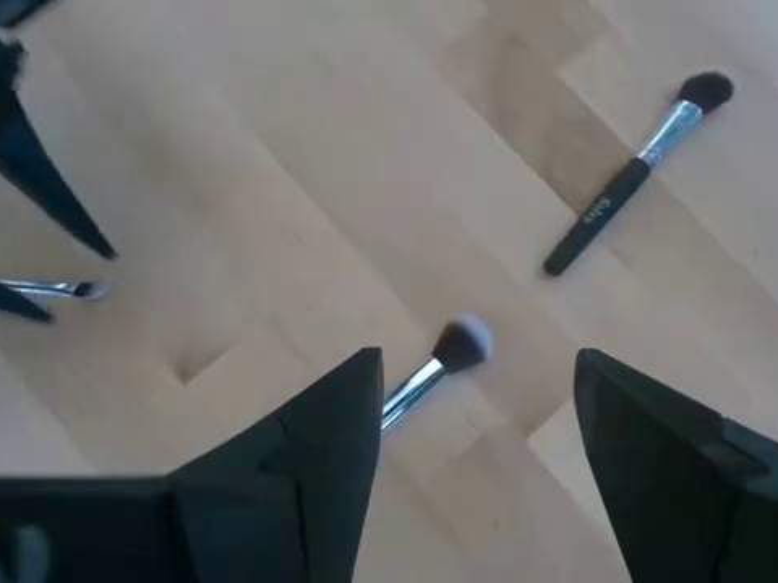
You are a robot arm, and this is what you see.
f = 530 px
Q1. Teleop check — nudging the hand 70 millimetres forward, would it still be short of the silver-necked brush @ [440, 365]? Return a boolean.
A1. true

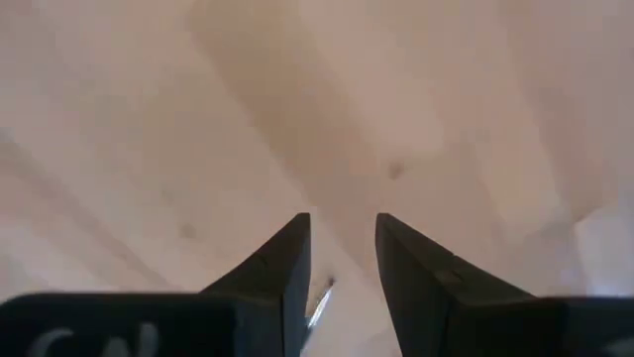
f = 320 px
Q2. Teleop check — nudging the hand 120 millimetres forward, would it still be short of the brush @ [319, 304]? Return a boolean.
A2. false

